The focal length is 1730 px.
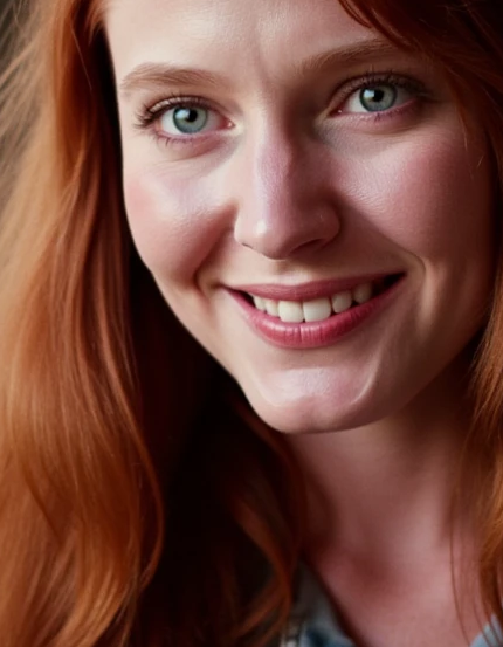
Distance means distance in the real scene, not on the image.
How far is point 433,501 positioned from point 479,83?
0.32m

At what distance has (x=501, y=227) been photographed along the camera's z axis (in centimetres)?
112

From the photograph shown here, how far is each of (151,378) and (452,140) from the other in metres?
0.32

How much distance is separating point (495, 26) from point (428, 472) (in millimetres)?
325

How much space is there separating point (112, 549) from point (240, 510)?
0.10 meters

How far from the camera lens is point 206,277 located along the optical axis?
113cm

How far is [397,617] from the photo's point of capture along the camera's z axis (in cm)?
124

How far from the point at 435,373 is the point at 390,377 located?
5 centimetres

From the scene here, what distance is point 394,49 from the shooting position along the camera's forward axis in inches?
40.9

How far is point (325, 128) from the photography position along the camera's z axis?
106 centimetres

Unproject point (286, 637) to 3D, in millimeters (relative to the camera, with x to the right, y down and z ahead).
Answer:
(24, 219, 1223)

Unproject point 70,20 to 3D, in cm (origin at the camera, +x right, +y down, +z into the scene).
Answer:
(-12, -20, 117)

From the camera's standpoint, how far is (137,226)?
3.72ft

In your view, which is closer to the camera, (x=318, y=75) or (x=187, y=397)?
(x=318, y=75)

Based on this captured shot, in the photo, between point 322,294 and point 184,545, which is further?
point 184,545

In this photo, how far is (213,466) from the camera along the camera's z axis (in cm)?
129

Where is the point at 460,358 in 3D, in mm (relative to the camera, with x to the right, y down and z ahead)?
(143, 24, 1186)

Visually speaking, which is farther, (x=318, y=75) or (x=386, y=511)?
(x=386, y=511)

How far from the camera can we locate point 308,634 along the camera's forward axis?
1218mm

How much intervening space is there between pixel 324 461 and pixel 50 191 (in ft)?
0.90

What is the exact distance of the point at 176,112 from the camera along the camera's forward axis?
1.10 m
